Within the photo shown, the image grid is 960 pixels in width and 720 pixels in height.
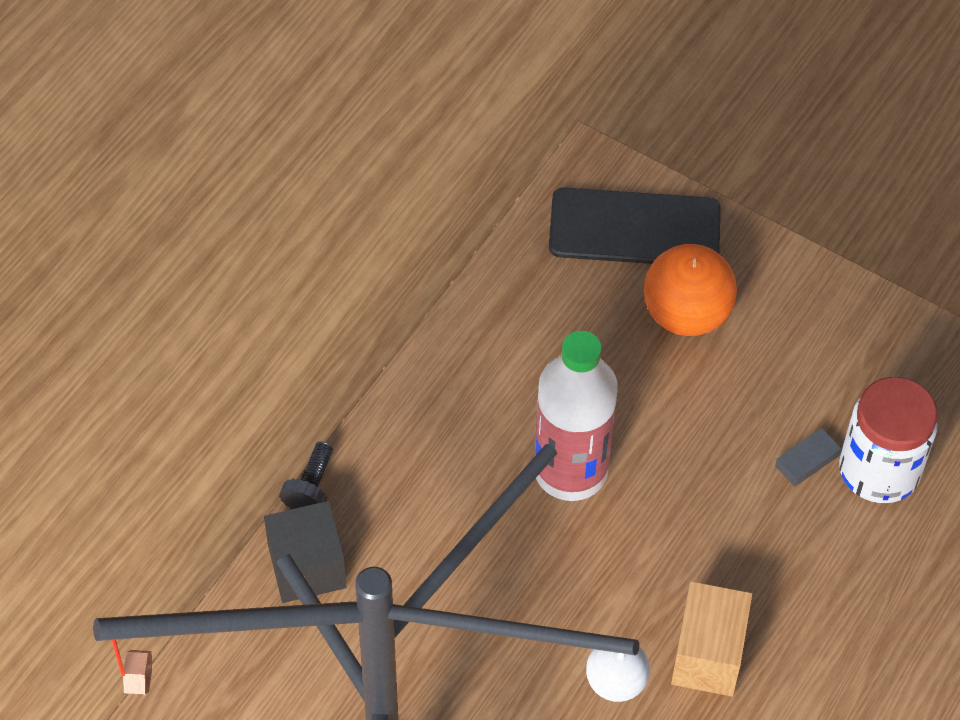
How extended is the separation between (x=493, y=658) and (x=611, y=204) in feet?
1.48

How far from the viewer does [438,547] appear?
1945 mm

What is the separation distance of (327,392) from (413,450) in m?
0.77

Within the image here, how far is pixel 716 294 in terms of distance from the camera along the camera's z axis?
2003 millimetres

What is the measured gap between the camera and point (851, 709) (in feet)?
6.15

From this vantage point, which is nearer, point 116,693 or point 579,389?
point 579,389

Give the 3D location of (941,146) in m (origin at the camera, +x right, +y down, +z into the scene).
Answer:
(0.573, -0.265, 2.944)

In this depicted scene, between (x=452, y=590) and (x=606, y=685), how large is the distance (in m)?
0.51

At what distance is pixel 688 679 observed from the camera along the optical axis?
1.87m

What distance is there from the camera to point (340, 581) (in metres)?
1.91

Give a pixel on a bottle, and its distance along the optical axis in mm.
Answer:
[576,418], 1855 mm

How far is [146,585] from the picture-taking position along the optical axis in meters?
2.61

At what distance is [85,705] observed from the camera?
2538 millimetres

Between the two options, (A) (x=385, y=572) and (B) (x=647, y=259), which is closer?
(A) (x=385, y=572)

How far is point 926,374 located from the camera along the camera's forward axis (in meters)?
2.04

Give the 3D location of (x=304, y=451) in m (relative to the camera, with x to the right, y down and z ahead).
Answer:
(-0.200, 0.104, 2.705)

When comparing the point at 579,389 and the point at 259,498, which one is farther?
the point at 259,498

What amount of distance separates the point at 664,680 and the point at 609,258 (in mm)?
403
